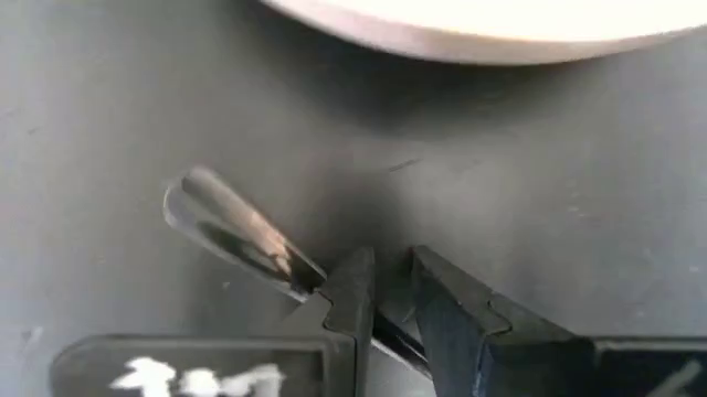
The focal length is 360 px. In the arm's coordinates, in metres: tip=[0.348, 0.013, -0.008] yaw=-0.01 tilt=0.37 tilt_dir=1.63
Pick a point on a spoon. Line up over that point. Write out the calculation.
Spoon: at (239, 238)
Where the gripper would land: (389, 260)
Gap right in the picture ≈ -0.045 m
Gap up in the picture ≈ 0.007 m
Picture right, in the arm's axes = (cos(yaw), sin(yaw)) = (cos(-0.01), sin(-0.01)) = (1.000, -0.010)
Picture up, in the arm's axes = (-sin(yaw), cos(yaw)) = (0.010, 1.000)
Move = gap right × picture right + gap up × picture up = -0.045 × (1.000, -0.010) + 0.007 × (0.010, 1.000) = (-0.045, 0.007) m
New position = tip + move = (0.348, 0.013) + (-0.045, 0.007) = (0.303, 0.020) m
Length of the move = √((-0.045)² + 0.007²) = 0.046 m
Lined up before the move (within 0.02 m)? 0.046 ≥ 0.02, so no
